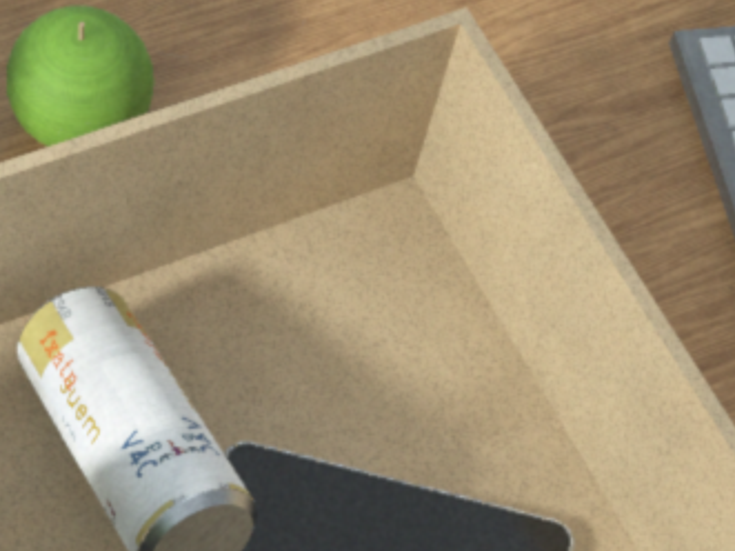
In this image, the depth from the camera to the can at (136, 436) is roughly 758 mm.
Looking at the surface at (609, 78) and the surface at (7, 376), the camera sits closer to the surface at (7, 376).
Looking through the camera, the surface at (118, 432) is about 762 mm away.
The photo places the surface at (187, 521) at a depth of 737 mm.
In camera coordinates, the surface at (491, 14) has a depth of 996 mm.
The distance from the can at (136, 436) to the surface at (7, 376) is 112 mm.
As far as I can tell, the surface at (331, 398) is 863 mm from the camera.
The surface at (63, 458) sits 828 mm from the camera.
